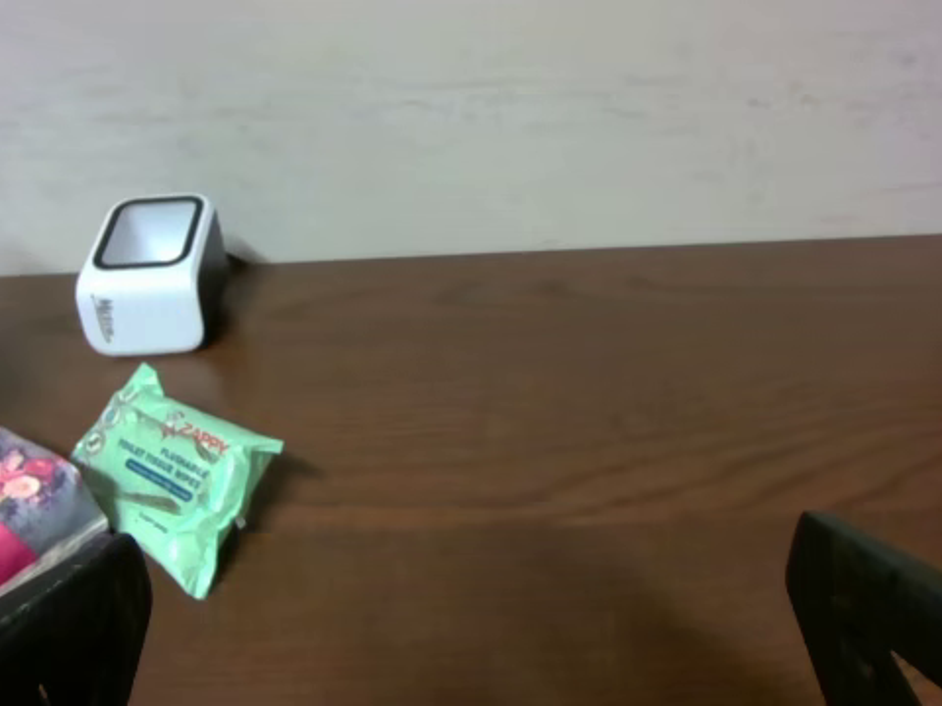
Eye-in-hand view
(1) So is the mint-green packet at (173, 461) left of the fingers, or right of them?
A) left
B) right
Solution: A)
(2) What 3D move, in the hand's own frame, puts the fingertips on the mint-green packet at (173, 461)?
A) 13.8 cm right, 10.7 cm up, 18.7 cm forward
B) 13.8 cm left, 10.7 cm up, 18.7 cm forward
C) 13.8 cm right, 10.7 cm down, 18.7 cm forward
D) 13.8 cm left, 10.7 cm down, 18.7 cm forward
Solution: D)
